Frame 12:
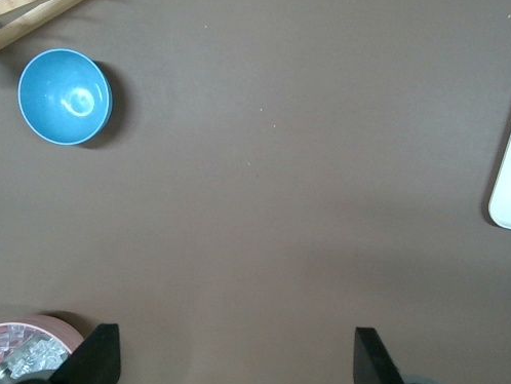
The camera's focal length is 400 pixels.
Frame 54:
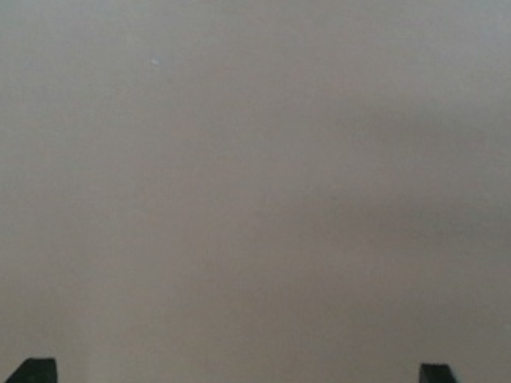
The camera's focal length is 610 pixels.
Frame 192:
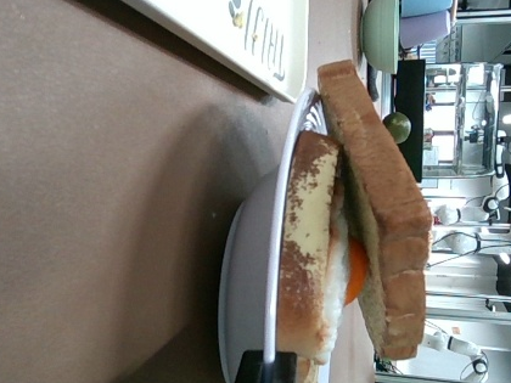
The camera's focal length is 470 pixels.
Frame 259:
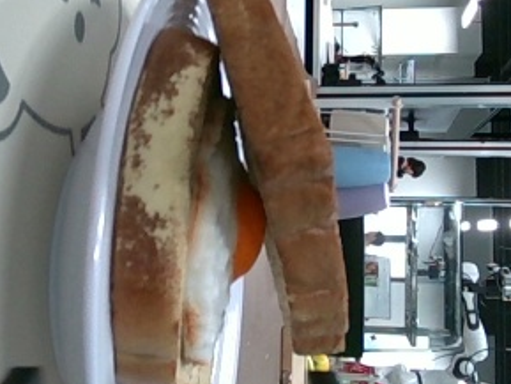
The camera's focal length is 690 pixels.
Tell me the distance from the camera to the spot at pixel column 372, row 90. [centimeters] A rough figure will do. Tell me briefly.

That's 141 cm.

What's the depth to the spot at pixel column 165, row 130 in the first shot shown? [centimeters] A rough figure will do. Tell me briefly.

Its depth is about 63 cm.

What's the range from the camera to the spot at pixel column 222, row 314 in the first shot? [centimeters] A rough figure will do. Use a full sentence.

The camera is 66 cm from the spot at pixel column 222, row 314 in the first shot.

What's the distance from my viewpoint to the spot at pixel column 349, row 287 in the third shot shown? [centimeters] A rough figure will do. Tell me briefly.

Somewhere near 19 cm.

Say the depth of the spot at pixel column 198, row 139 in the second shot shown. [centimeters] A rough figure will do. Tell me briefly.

62 cm or so.

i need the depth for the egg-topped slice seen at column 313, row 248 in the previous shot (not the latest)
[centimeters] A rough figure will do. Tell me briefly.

About 17 cm from the camera.

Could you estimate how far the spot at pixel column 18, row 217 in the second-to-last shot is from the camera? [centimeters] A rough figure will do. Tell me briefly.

11 cm, roughly.

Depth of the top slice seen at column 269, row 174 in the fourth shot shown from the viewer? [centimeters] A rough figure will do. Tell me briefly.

Its depth is about 18 cm.

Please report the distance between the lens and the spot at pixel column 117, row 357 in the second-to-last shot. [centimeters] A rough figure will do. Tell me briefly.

It's 15 cm away.

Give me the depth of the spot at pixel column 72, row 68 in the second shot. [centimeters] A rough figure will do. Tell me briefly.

59 cm or so.

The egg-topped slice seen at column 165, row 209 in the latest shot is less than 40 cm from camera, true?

Yep.

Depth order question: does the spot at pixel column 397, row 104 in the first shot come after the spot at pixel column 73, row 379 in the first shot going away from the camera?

Yep.

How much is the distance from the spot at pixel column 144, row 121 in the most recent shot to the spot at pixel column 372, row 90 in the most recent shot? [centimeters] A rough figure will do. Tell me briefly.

It comes to 127 cm.

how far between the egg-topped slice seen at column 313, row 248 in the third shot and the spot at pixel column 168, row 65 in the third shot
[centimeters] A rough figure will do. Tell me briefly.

It comes to 8 cm.

